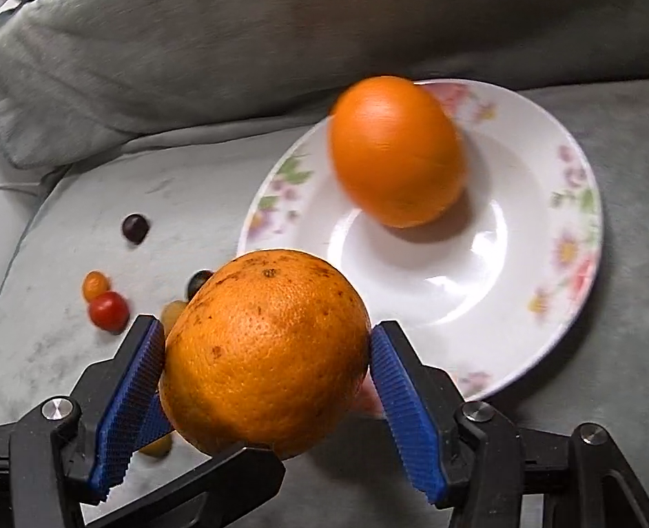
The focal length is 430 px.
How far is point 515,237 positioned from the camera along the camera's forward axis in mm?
182

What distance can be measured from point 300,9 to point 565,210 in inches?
6.74

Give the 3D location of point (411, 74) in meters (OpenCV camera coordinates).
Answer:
(0.057, -0.114, 0.240)

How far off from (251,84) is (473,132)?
0.156 m

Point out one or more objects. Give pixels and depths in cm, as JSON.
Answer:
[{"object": "plate", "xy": [522, 308], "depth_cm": 16.0}, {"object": "smooth orange", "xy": [395, 153], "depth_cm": 17.5}]

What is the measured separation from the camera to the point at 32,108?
1.200 feet

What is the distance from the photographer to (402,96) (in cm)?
17.6

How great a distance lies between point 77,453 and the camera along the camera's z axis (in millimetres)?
63

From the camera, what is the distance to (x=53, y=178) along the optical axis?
0.448 m

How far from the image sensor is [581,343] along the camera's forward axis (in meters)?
0.156

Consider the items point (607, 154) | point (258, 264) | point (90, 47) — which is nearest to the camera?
point (258, 264)

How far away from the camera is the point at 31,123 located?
0.372 metres

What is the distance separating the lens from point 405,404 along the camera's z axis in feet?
0.304

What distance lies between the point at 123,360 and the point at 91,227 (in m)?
0.334

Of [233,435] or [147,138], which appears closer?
[233,435]

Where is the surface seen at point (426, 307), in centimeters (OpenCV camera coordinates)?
(4.8, 2.1, 19.3)

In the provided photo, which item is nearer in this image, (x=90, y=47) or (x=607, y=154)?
(x=607, y=154)

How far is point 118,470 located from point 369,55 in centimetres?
23.9
